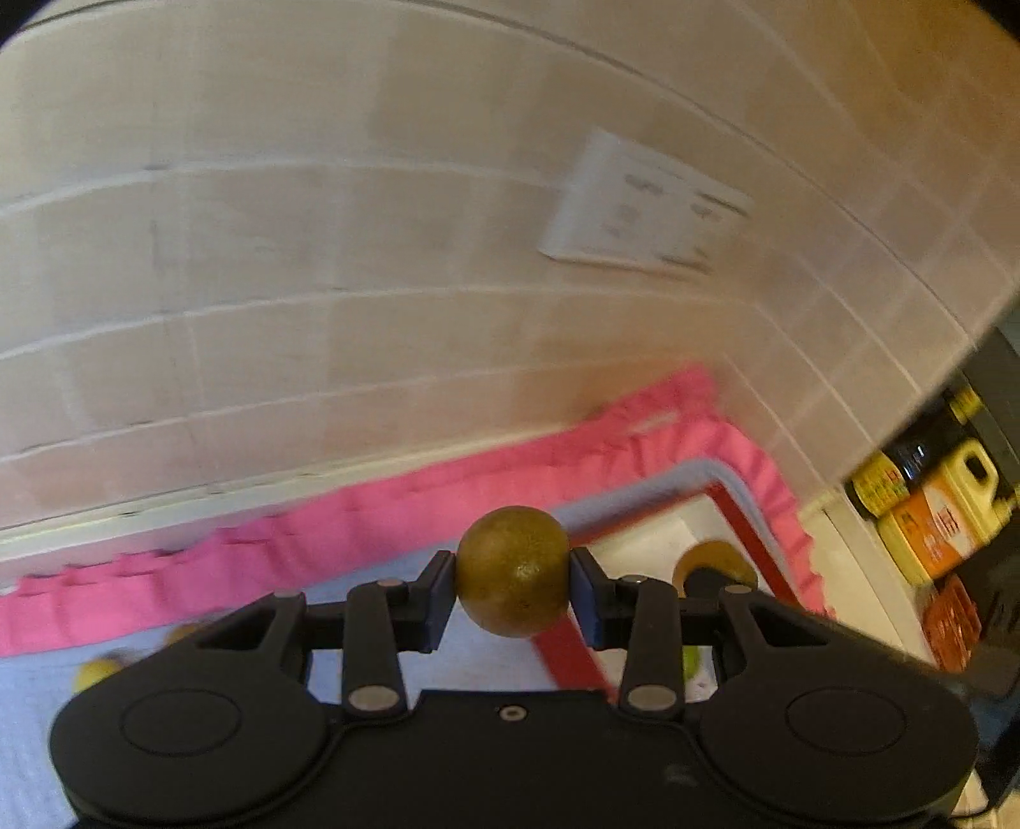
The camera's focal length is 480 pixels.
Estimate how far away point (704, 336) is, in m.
0.441
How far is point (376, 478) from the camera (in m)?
0.350
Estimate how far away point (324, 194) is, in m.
0.175
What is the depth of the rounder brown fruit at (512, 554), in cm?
14.0
